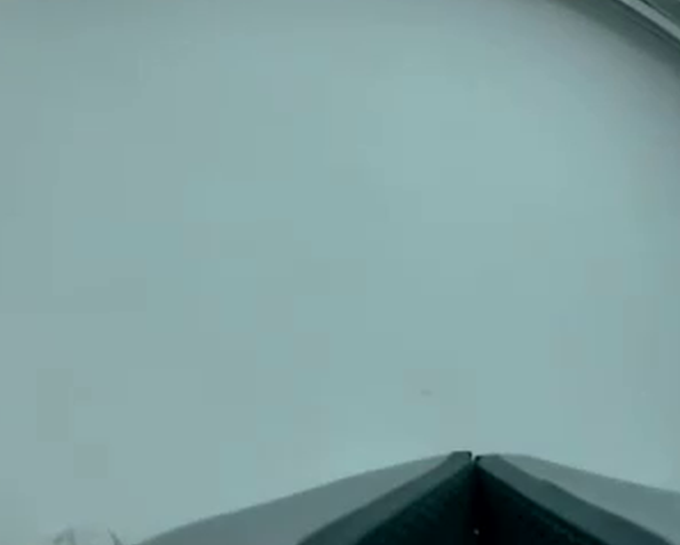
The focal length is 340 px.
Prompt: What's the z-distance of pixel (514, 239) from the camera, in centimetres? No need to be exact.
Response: 83 cm

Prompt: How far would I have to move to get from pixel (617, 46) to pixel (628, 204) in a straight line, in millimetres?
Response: 852 mm

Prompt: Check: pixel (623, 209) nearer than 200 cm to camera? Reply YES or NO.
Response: YES

